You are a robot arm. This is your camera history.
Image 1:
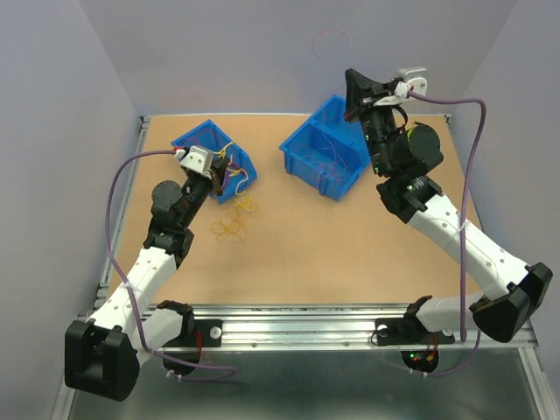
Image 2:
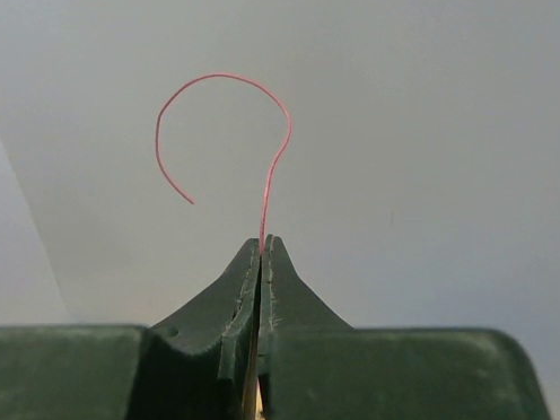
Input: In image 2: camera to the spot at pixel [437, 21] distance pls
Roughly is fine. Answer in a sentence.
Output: Along the camera's viewing axis, the spot at pixel [437, 21] is 449 mm out.
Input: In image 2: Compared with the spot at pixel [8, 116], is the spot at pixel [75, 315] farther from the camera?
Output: Yes
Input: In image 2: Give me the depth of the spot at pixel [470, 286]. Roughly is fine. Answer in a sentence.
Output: From where the picture was taken, the spot at pixel [470, 286] is about 574 mm away.
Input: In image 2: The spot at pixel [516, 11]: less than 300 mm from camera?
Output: No
